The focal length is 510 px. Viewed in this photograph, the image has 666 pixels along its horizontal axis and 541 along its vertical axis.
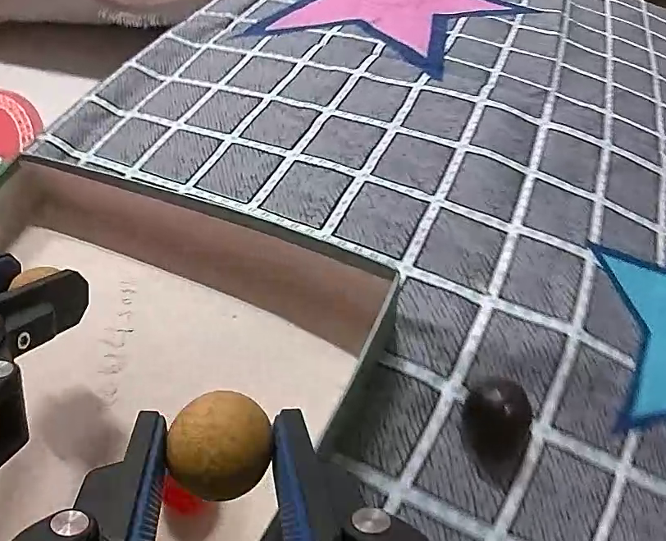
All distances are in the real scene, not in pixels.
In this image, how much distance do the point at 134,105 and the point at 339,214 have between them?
16.5 cm

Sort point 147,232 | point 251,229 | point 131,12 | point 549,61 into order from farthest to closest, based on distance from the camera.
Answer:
point 131,12 → point 549,61 → point 147,232 → point 251,229

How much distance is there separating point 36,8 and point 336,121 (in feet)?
5.37

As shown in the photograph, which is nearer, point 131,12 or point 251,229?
point 251,229

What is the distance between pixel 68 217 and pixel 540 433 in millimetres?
238

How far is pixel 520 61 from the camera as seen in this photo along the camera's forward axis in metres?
0.31

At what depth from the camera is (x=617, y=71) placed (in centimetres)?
30.6

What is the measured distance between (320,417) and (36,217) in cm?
18.6

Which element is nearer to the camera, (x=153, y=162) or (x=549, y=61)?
(x=153, y=162)

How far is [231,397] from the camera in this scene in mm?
113

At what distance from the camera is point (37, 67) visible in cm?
147.7

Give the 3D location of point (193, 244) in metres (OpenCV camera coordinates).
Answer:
(-0.059, -0.011, 0.209)

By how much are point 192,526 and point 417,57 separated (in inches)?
11.66

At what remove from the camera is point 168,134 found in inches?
10.92

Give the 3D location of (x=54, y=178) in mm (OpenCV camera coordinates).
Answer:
(-138, -49, 224)

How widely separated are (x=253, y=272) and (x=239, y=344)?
3.0 cm

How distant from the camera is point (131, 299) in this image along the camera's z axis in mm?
206

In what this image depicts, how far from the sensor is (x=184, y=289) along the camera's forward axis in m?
0.21

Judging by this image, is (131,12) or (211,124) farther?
(131,12)

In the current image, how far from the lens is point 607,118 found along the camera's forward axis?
0.891 ft

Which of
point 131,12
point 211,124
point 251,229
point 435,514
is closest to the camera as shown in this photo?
point 435,514

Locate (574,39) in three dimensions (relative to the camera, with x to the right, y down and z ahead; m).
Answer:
(0.195, -0.174, 0.329)

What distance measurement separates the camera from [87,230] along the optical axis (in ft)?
0.75
